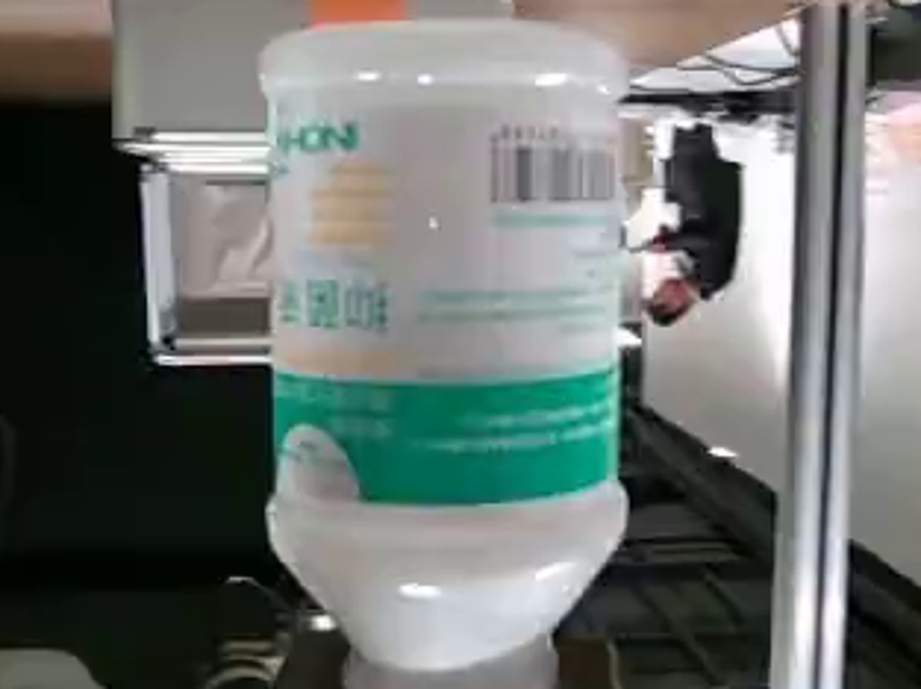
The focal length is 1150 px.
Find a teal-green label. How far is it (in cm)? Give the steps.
Pixel: (383, 443)
Edges: (278, 439), (616, 436)
Size in pixels = sqrt((616 - 278)^2 + (439 - 436)^2) = 338 px
Physical size ≈ 4.1 cm
Depth = focal length * physical size / size in pixels = 1150 * 4.1 / 338 = 13.9 cm
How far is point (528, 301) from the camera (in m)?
0.131
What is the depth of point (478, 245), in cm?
12.9
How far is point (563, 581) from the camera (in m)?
0.134
